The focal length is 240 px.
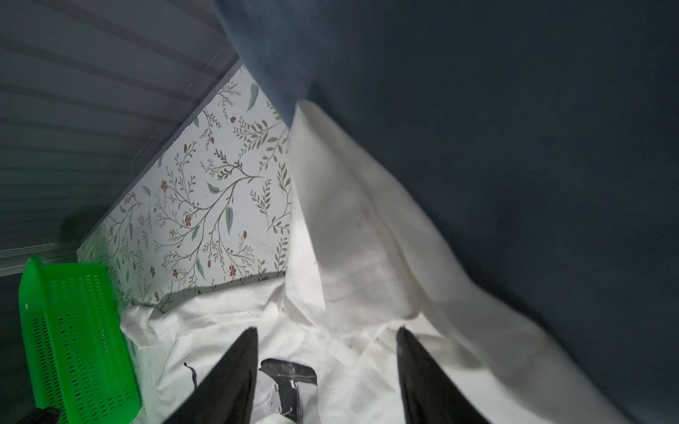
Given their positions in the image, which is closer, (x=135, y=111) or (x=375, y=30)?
(x=375, y=30)

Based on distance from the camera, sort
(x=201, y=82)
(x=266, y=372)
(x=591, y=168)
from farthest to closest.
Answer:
(x=201, y=82)
(x=266, y=372)
(x=591, y=168)

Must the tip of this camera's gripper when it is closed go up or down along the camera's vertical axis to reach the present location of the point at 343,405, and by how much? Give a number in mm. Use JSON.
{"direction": "down", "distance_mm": 123}

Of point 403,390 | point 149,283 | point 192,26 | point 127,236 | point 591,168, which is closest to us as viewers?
point 591,168

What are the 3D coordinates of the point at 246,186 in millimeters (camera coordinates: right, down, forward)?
(-91, -21, 269)

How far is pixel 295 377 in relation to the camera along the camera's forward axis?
0.822ft

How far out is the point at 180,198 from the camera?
34.1 centimetres

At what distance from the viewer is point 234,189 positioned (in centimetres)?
28.0

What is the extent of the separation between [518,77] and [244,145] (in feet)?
0.819

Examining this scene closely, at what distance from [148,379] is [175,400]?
0.100 meters

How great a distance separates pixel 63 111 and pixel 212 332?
0.997ft

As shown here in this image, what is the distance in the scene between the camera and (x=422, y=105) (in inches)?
2.78

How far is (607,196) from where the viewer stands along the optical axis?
0.058m

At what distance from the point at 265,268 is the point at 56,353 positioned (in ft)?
1.490

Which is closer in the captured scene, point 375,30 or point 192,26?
point 375,30

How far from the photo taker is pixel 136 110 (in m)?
0.308

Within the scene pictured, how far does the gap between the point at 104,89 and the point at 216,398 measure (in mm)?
343

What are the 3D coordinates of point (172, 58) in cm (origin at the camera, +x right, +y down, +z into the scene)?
(-16.8, -15.1, 25.9)

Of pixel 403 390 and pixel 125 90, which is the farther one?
pixel 125 90

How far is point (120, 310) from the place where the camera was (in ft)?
1.624

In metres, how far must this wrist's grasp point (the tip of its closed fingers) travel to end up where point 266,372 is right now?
0.230

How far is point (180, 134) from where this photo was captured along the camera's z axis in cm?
32.9

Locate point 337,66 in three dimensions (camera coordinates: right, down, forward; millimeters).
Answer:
(4, -43, 79)

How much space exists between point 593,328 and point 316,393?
24.2 centimetres

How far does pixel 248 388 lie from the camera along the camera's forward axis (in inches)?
3.17

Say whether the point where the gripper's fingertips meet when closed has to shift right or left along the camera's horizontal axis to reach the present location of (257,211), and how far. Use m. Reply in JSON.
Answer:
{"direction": "left", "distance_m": 0.075}

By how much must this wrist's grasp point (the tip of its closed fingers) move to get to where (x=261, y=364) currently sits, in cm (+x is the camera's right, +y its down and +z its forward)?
(-7.5, 12.0, 18.1)
